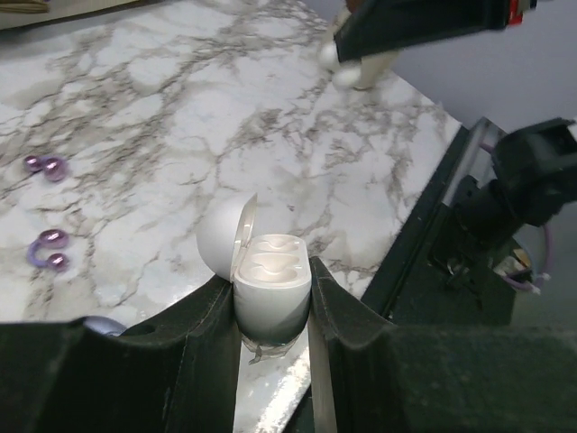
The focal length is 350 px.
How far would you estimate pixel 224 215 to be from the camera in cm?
10.5

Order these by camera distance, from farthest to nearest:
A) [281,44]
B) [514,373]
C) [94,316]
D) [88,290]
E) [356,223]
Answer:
[281,44] > [356,223] > [88,290] > [94,316] > [514,373]

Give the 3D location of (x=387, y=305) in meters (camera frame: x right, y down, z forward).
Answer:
(0.094, 0.083, 0.345)

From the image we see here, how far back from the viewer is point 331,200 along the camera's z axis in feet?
1.289

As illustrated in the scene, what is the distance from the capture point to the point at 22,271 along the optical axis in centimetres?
24.0

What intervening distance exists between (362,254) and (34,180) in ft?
0.983

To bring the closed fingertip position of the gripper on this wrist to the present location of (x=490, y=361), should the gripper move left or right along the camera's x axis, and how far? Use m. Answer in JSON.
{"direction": "right", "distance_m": 0.025}

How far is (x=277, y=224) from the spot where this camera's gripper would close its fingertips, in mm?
197

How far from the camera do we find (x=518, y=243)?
19.04 inches

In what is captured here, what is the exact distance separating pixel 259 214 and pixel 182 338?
0.279 metres

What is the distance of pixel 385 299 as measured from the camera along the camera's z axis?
349 mm

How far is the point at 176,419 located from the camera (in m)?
0.065

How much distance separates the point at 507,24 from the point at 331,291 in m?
0.179

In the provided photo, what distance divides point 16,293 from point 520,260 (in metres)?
0.536

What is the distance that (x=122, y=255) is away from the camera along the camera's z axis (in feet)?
0.893

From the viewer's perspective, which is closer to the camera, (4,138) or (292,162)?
(4,138)

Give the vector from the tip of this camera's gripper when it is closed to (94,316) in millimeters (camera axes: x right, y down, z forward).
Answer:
(-120, 43, 76)

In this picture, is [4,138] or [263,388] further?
[4,138]

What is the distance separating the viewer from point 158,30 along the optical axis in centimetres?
44.3

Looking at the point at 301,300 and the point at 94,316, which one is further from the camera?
the point at 94,316

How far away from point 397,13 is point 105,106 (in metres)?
0.285

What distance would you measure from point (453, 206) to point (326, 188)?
0.188m

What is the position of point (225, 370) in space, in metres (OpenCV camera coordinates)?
(-0.019, 0.043, 0.100)

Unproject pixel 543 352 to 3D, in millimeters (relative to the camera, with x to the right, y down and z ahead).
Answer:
(24, 12, 33)

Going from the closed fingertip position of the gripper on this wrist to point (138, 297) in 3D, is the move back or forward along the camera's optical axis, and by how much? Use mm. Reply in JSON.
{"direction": "forward", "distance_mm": 111}

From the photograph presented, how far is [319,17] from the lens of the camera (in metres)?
0.644

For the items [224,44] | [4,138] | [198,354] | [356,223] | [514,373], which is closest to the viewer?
[514,373]
